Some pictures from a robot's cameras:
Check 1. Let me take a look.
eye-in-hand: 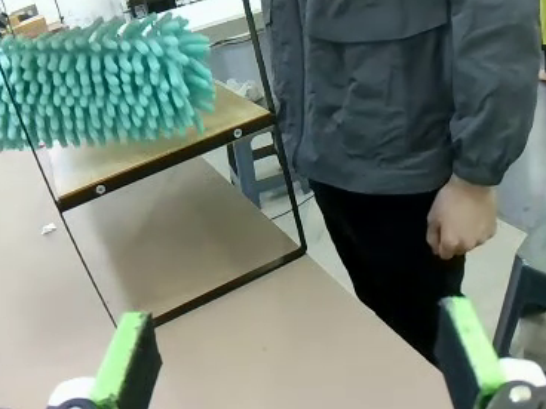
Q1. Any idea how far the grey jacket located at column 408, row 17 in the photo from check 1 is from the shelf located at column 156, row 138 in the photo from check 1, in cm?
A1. 30 cm.

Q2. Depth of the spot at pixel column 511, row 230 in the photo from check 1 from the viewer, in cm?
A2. 178 cm.

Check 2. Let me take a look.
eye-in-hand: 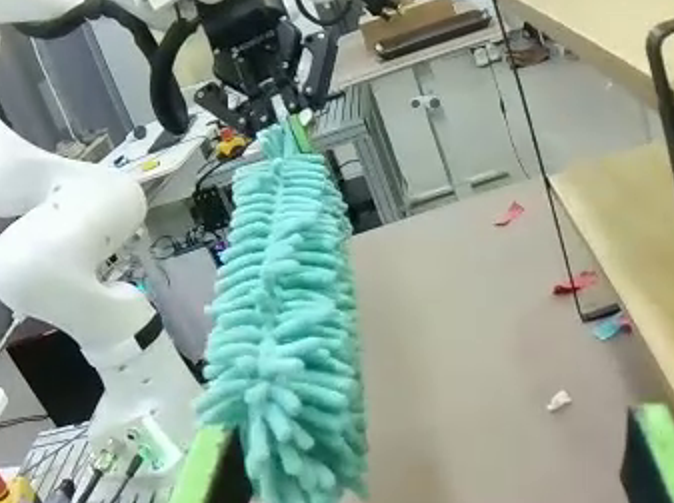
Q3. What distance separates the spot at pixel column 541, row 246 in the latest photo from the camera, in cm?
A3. 85 cm.

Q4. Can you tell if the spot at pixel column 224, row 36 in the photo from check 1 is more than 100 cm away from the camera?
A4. Yep.

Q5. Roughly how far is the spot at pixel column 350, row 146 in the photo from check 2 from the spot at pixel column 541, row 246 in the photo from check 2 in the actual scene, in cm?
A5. 159 cm.

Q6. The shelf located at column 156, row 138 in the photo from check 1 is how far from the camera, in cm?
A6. 44 cm.

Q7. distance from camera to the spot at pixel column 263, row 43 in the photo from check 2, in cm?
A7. 59 cm.

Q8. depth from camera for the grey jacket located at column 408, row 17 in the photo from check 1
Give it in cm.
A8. 53 cm.

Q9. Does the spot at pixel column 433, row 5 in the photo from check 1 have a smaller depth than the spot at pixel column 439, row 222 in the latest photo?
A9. Yep.

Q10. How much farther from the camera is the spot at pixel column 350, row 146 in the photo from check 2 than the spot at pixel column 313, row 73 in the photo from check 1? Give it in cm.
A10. 175 cm.

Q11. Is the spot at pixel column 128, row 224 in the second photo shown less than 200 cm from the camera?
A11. Yep.

